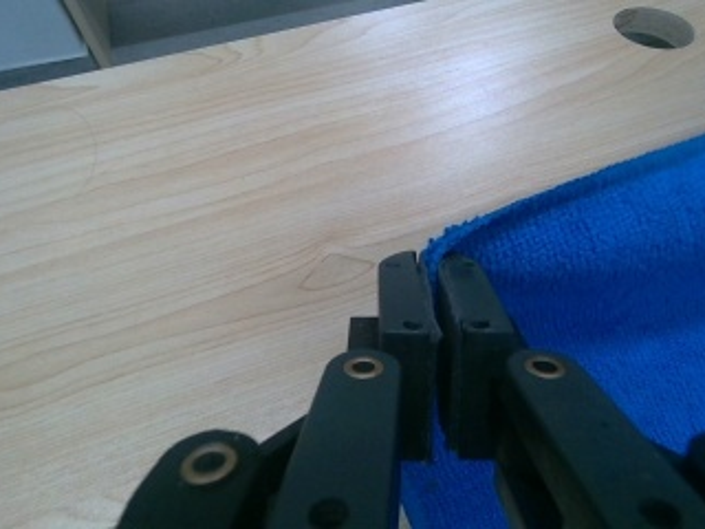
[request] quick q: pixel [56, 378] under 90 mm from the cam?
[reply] No.
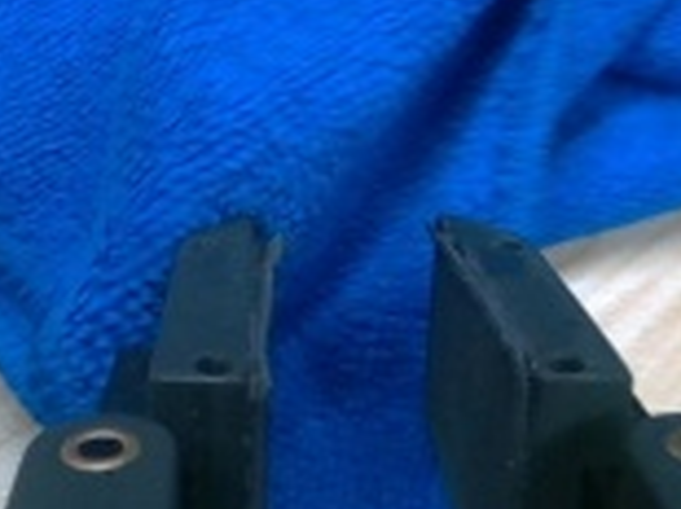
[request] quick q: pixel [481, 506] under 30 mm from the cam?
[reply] No.
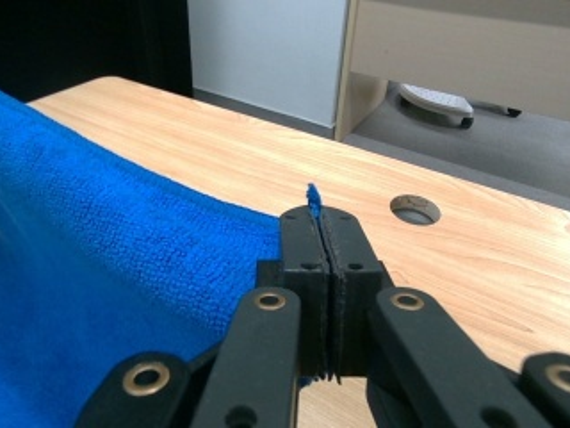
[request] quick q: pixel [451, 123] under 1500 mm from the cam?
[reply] No.
